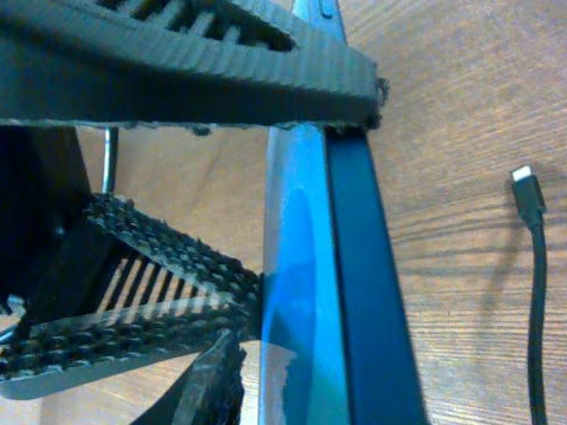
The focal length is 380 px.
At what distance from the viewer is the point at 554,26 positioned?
7.03 inches

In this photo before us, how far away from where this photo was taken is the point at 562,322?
157 millimetres

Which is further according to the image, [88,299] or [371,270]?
[88,299]

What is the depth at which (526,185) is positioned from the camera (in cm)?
17.0

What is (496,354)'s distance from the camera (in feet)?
0.569

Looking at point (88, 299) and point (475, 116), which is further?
point (475, 116)

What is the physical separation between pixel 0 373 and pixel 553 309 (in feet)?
0.646

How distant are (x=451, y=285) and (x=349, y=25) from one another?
0.652 feet

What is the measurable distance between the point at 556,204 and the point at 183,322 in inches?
6.38

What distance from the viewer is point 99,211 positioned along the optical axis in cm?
13.4

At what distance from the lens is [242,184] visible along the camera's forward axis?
0.346 metres

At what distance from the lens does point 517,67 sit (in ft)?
0.615

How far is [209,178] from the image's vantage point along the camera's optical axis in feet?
1.282

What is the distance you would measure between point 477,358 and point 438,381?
0.94 inches

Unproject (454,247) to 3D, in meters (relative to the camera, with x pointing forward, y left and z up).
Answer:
(0.196, -0.088, -0.018)

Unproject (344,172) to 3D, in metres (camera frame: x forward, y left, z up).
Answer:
(0.054, -0.009, 0.006)

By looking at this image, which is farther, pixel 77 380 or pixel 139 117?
pixel 77 380

